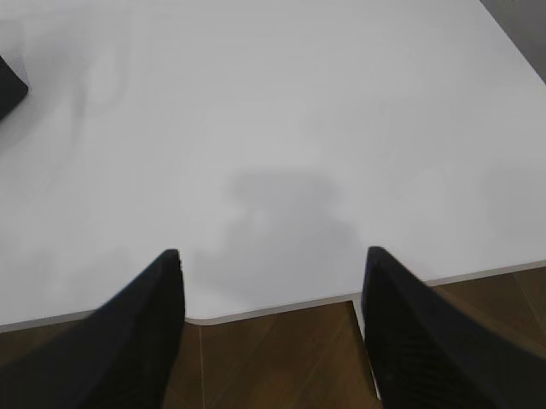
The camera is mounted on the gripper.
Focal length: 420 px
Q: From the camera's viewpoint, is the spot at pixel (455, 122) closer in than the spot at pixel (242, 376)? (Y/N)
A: Y.
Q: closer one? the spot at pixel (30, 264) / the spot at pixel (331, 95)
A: The spot at pixel (30, 264).
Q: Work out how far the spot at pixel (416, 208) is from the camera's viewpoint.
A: Around 39.3 cm.
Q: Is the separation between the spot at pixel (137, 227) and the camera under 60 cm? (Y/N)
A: Y.
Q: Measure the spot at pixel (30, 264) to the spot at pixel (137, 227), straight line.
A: Around 9.8 cm.
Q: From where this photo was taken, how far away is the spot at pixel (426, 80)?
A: Around 48.3 cm.
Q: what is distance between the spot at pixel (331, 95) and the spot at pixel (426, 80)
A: Around 11.1 cm.
